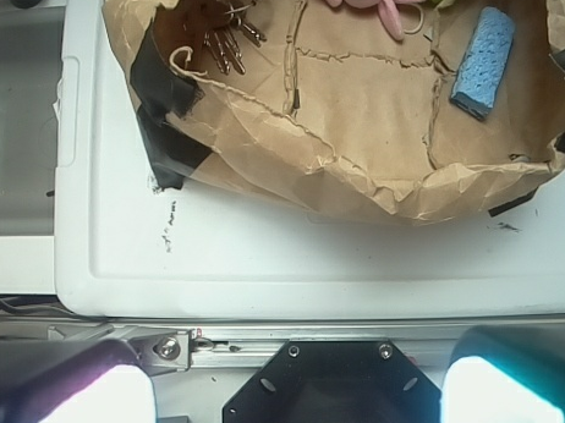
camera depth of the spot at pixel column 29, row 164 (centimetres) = 30.6
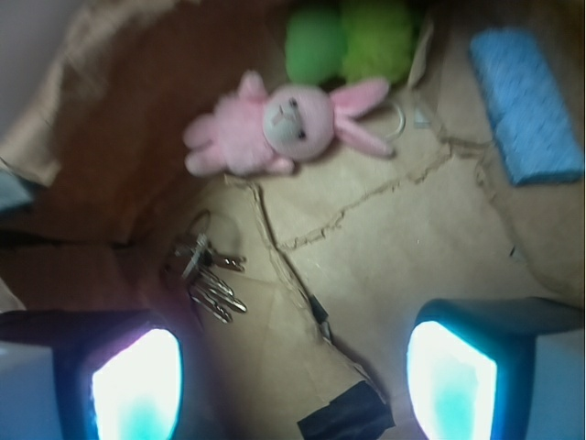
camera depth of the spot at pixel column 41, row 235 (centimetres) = 12.9
